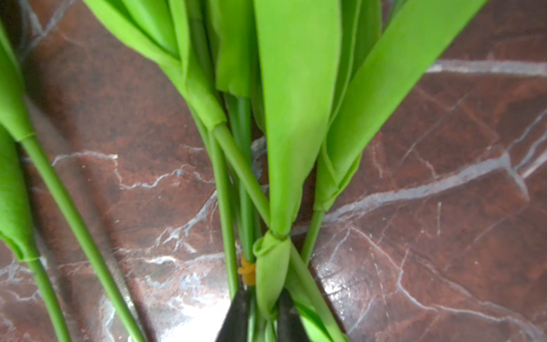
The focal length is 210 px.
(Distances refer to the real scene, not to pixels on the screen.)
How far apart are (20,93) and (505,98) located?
0.20 m

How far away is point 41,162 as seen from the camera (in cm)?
8.6

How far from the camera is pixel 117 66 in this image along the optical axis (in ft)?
0.29

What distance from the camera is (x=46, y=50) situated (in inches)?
3.46

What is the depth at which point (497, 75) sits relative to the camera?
96 millimetres

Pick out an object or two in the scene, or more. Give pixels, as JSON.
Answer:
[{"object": "small orange tie", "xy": [247, 271]}]

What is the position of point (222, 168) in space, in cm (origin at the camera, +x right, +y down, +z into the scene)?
(-2.0, -0.1, 8.2)

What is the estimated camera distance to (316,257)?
0.10m

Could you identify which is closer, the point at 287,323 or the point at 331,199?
the point at 287,323

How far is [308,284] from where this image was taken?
0.09 m

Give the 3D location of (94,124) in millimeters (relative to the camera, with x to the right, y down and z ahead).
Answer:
(-82, -20, 93)

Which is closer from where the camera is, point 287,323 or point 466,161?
point 287,323

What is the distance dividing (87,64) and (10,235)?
0.08 meters

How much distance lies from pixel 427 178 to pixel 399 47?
5.8 cm

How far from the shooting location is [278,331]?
0.07 metres

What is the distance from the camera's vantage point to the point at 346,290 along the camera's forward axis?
107 mm

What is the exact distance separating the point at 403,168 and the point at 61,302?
7.17 inches

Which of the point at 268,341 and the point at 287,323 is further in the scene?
the point at 268,341
